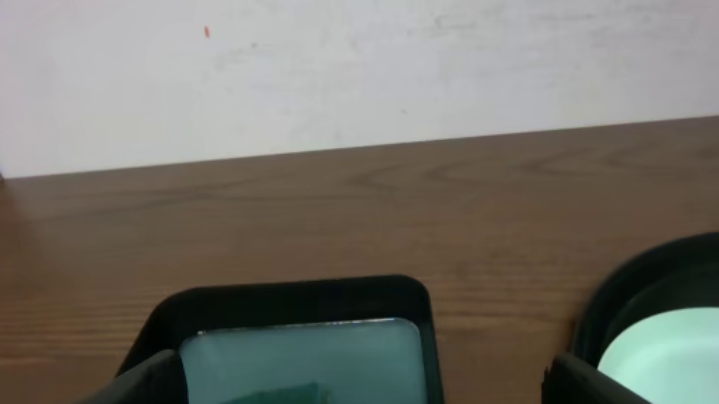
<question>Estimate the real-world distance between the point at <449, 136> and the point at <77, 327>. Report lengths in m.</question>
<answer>0.463 m</answer>
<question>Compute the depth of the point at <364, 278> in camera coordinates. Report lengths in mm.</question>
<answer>330 mm</answer>
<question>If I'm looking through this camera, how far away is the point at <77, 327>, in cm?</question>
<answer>37.5 cm</answer>
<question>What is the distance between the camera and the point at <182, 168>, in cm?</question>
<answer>62.4 cm</answer>
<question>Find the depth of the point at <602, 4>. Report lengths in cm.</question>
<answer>51.9 cm</answer>
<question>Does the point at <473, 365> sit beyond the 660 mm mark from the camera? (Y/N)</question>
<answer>N</answer>
